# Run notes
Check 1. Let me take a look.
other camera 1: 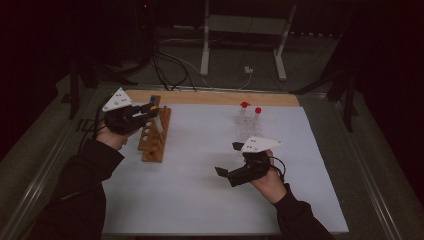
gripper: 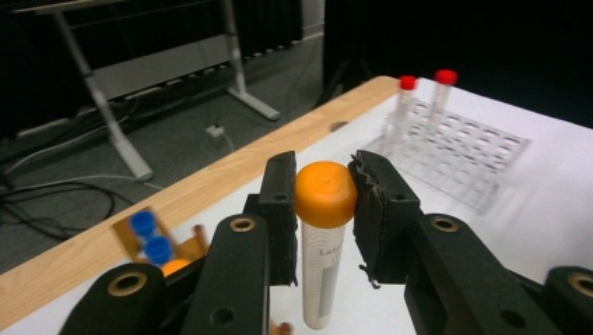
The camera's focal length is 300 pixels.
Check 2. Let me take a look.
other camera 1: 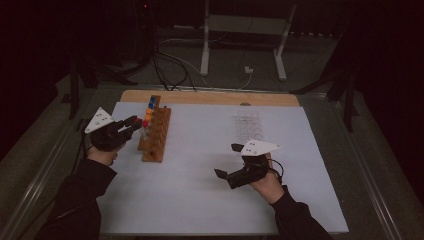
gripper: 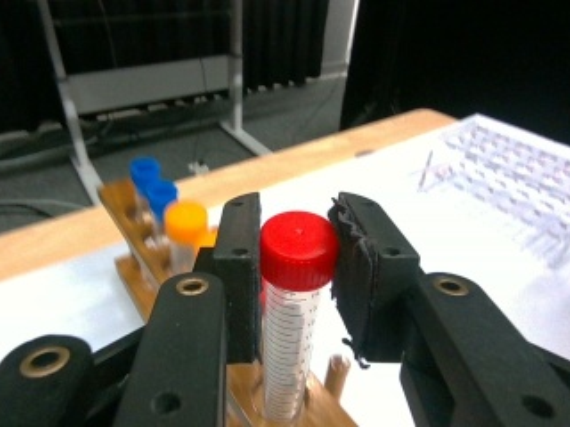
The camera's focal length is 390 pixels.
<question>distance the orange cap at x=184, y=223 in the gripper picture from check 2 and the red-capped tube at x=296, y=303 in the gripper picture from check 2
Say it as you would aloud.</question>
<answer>ninety-five millimetres</answer>
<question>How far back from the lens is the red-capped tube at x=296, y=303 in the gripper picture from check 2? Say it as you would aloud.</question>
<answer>ninety-eight millimetres</answer>
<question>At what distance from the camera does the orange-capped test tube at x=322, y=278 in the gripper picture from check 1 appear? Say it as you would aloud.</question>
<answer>one hundred eighteen millimetres</answer>
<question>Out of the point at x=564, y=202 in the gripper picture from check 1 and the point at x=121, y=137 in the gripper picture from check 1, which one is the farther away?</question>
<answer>the point at x=121, y=137 in the gripper picture from check 1</answer>
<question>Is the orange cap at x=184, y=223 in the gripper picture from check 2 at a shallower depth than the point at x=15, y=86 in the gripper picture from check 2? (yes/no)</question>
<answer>yes</answer>
